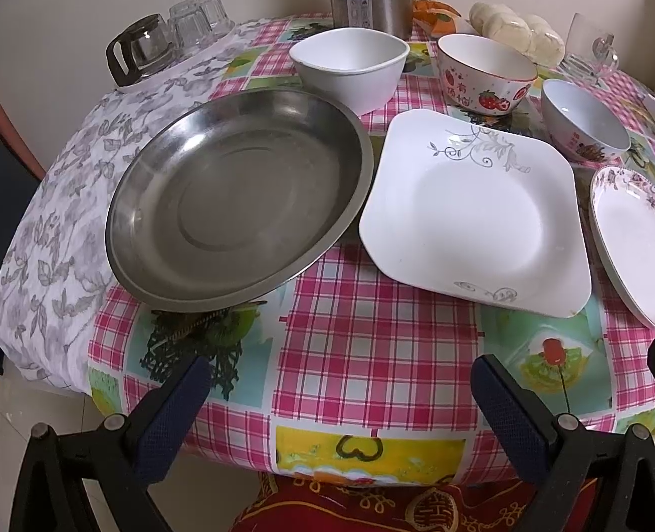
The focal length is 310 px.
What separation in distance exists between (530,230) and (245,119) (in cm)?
28.5

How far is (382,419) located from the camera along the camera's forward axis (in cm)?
15.9

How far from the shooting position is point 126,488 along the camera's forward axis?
41 mm

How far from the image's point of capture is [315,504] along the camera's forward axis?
18.1 centimetres

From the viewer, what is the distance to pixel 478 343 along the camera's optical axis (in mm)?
173

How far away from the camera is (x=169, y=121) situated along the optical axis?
328 millimetres

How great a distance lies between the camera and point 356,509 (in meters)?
0.18

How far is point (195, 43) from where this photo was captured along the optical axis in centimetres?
40.0

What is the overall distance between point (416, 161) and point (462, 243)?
0.08 metres

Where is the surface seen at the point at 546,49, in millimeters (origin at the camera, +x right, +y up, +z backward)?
(337, 341, -297)

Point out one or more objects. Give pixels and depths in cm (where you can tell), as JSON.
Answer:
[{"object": "pale blue bowl", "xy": [583, 125]}, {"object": "round floral-rimmed plate", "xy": [646, 245]}, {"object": "strawberry bowl", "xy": [485, 72]}, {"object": "white square plate", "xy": [475, 210], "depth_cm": 21.3}, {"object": "white bowl", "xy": [350, 67]}, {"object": "steel round plate", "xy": [240, 195], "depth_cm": 25.2}]

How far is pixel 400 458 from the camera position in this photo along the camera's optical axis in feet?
0.50

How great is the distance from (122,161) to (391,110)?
32.7 cm

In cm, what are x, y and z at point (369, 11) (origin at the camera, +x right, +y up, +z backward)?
(5.5, 35.7, -31.8)

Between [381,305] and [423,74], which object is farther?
[423,74]

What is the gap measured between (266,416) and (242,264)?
10.9 cm

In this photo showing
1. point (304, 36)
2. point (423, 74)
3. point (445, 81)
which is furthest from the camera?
point (304, 36)

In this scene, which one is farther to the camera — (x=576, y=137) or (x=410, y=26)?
(x=410, y=26)
